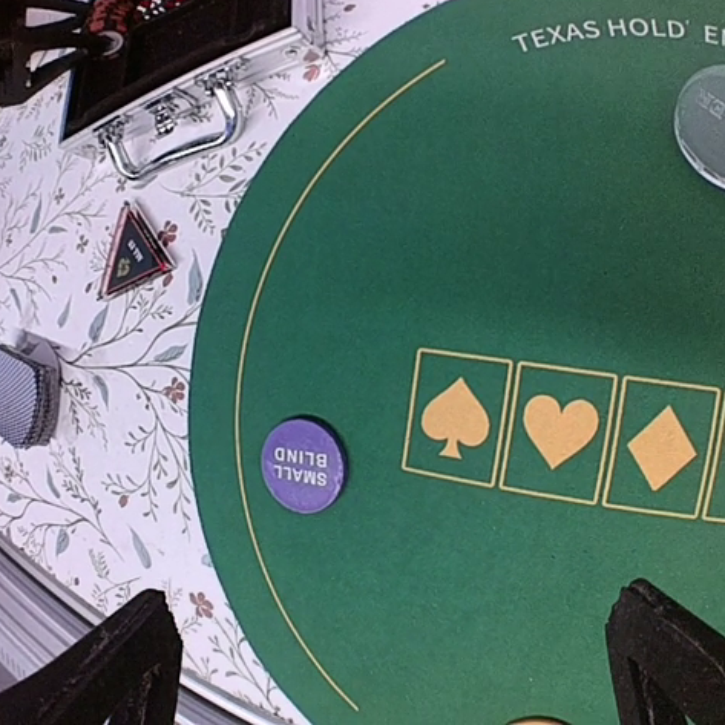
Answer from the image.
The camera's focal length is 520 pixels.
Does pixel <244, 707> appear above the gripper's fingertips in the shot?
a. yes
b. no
b
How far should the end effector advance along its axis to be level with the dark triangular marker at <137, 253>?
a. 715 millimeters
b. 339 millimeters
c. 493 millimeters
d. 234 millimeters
d
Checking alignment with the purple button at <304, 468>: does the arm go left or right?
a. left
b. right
a
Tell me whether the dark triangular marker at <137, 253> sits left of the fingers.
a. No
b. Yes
b
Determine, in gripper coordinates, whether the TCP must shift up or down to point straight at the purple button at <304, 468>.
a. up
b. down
b
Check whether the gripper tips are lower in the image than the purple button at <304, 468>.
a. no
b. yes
b
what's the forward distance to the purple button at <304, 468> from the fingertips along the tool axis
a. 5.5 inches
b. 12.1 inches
a
